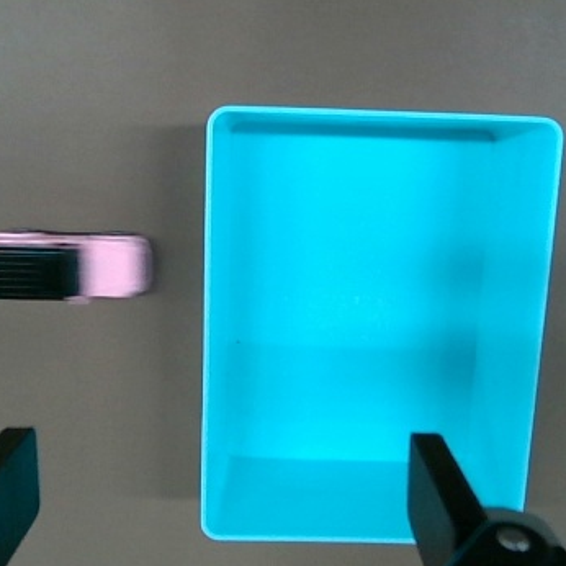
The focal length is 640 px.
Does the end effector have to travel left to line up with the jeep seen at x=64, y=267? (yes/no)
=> Yes
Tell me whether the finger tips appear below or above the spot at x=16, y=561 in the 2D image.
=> Above
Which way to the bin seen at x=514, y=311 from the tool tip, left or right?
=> right
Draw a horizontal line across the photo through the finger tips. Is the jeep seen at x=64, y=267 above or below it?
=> Above
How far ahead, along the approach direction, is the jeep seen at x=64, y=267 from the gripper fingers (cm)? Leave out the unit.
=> 30.2
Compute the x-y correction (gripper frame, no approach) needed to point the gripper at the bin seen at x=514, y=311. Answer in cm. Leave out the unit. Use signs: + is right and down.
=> 19.7, 4.9
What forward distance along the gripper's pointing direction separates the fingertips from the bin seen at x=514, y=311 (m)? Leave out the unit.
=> 0.305
